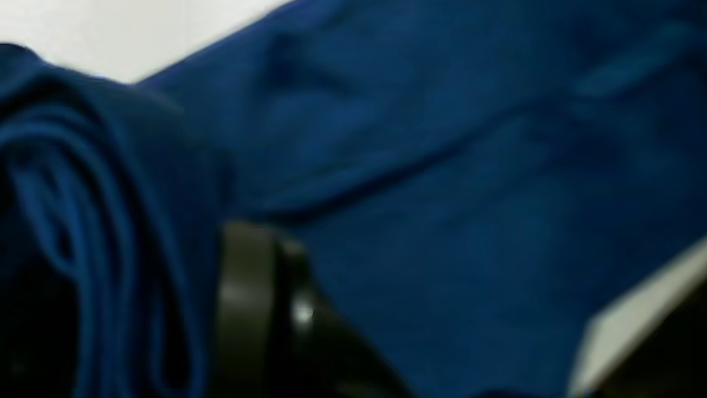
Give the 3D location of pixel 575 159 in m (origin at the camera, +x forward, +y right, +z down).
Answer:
(0.260, 0.073, -0.012)

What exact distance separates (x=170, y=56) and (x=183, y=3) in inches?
0.73

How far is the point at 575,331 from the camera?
0.792 ft

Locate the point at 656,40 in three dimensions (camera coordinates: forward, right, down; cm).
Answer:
(29.3, 10.8, -5.7)

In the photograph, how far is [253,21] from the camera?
225mm

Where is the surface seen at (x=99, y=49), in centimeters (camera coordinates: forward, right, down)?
(20.1, -7.7, -4.6)

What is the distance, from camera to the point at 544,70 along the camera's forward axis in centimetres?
25.9

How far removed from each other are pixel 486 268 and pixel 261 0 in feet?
0.371

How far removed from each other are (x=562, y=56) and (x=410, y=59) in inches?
2.42

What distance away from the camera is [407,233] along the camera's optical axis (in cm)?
22.0

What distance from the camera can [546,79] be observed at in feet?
0.850

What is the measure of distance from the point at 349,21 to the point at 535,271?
101 millimetres

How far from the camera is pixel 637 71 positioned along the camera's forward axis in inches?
11.18

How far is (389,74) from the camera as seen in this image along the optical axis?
23.0cm

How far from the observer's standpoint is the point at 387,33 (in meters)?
0.234

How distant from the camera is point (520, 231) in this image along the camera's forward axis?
0.788 ft

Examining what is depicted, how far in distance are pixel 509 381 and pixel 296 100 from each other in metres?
0.109

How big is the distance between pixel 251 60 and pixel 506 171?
0.302 feet
